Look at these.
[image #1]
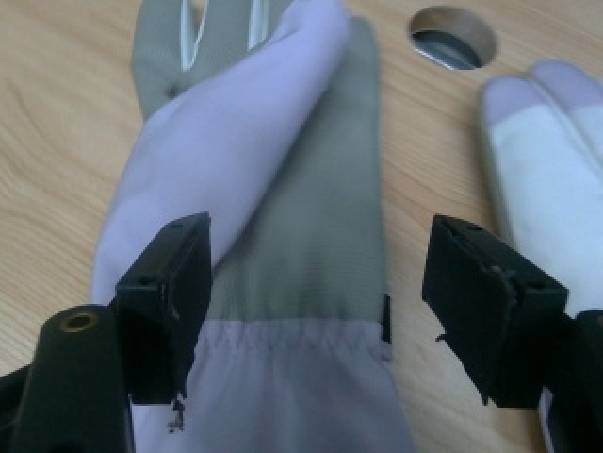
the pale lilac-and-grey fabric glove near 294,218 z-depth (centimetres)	15.4
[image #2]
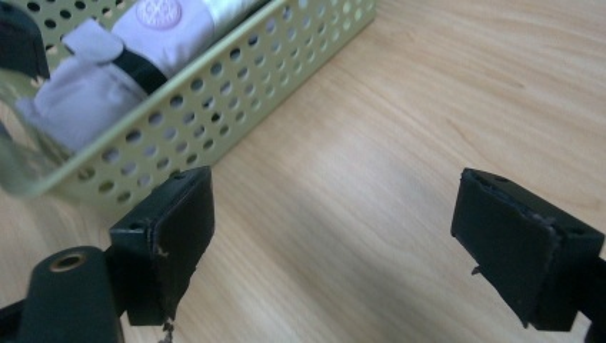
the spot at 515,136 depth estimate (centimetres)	20.7
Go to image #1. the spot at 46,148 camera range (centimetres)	16.9
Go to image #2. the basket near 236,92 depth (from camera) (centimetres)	20.4
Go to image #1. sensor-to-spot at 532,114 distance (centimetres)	16.9
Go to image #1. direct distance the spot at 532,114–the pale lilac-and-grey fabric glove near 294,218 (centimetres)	10.5
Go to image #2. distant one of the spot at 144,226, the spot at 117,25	spot at 117,25
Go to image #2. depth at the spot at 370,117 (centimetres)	23.2
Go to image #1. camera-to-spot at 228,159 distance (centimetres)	13.4
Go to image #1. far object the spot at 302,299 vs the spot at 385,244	spot at 385,244
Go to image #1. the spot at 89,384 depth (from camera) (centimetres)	5.0
